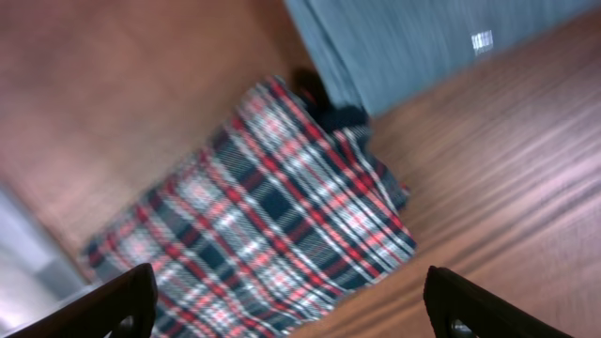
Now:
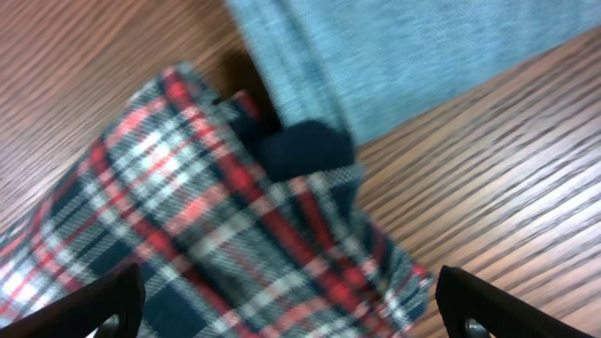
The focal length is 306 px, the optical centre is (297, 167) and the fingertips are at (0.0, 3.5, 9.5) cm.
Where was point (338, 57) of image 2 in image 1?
[358, 73]
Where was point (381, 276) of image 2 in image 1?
[380, 180]
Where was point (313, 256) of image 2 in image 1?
[348, 170]
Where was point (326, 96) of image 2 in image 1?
[353, 92]
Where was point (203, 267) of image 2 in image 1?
[293, 175]
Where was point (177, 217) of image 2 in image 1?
[282, 151]
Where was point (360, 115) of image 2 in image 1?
[369, 100]
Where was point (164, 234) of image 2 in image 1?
[274, 159]
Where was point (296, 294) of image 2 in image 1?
[339, 188]
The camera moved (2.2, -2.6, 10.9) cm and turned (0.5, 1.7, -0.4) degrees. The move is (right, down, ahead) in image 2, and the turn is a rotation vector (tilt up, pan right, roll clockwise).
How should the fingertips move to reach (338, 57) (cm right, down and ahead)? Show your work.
In image 1: (358, 73)
Lens distortion: small
Without the rotation = (358, 73) rotated by (-0.5, -1.7, 0.4) degrees = (349, 77)
Disparity in y = 77 - 57 = 20 px
Pixels from centre = 77 - 167 = -90 px
Depth = (focal length · move down - pixels from centre · move ahead) / disparity = (306 · (-2.6) - (-90) · 10.9) / 20 = (-795.6 - (-981)) / 20 = 185.4 / 20 = 9.3 cm
Right of the camera = (x - centre x) · depth / focal length = (338 - 297) · 9.3 / 306 = 1.2 cm
Down from the camera = (y - centre y) · depth / focal length = (57 - 167) · 9.3 / 306 = -3.3 cm
Offset = (right, down, depth) - fingertips = (1.2, -3.3, 9.3) - (0.0, 3.5, 9.5) = (1.2, -6.8, -0.2) cm
Between the fingers? no
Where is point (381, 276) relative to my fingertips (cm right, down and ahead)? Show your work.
In image 1: (380, 180)
Lens distortion: small
Without the rotation = (380, 180) rotated by (-0.5, -1.7, 0.4) degrees = (370, 183)
Disparity in y = 183 - 276 = -93 px
Pixels from centre = 183 - 167 = 16 px
Depth = (focal length · move down - pixels from centre · move ahead) / disparity = (306 · (-2.6) - 16 · 10.9) / (-93) = (-795.6 - 174.4) / (-93) = -970 / (-93) = 10.4 cm
Right of the camera = (x - centre x) · depth / focal length = (381 - 297) · 10.4 / 306 = 2.9 cm
Down from the camera = (y - centre y) · depth / focal length = (276 - 167) · 10.4 / 306 = 3.7 cm
Offset = (right, down, depth) - fingertips = (2.9, 3.7, 10.4) - (0.0, 3.5, 9.5) = (2.9, 0.2, 0.9) cm
Between the fingers? maybe
